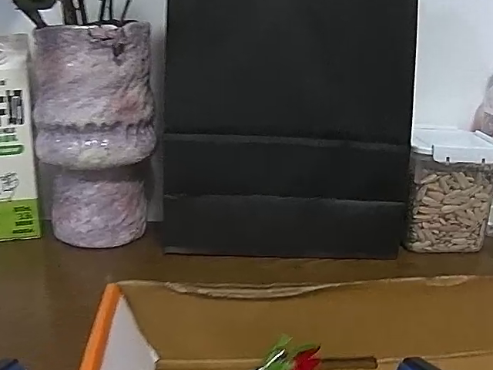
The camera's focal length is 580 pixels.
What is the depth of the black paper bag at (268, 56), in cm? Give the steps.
Physical size ~ 24.7 cm
Edge pixels: (165, 52), (414, 62)
Size in the image = sqrt((414 - 165)**2 + (62 - 52)**2) = 249 px
Depth = focal length * physical size / size in the image = 580 * 24.7 / 249 = 57.5 cm
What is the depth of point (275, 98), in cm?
55.9
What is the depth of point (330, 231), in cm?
59.3
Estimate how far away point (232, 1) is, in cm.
53.3
